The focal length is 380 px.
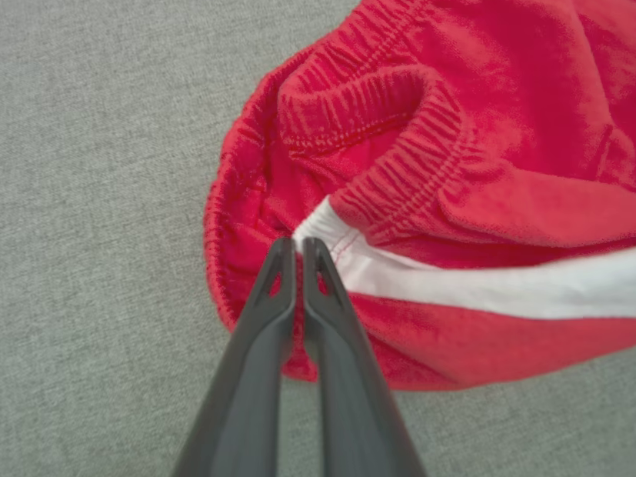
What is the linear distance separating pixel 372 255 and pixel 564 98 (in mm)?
80

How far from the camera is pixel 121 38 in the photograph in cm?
15.9

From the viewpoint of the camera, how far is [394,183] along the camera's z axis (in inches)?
4.15

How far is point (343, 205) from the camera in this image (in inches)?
4.28

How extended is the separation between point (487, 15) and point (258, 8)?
98 mm

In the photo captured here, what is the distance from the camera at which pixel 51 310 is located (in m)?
0.123

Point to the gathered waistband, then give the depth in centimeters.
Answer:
[372, 106], 11.7 centimeters

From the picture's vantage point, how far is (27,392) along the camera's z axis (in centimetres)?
11.6

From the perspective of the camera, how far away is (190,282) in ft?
0.424

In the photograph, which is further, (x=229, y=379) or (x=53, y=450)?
(x=53, y=450)

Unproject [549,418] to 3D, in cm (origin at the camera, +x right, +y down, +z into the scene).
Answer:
(7.8, 6.1, 13.3)

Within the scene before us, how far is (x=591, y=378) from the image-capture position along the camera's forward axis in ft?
0.449

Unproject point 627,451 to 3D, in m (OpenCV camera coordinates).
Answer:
(0.106, 0.073, 0.135)

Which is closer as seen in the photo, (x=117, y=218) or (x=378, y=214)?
(x=378, y=214)

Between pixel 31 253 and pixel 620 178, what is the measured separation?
0.672 feet

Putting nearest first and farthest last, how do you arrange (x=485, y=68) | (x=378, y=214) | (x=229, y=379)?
(x=229, y=379) < (x=378, y=214) < (x=485, y=68)

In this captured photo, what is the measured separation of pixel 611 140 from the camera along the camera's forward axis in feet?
0.411

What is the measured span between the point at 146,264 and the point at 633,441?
0.592ft
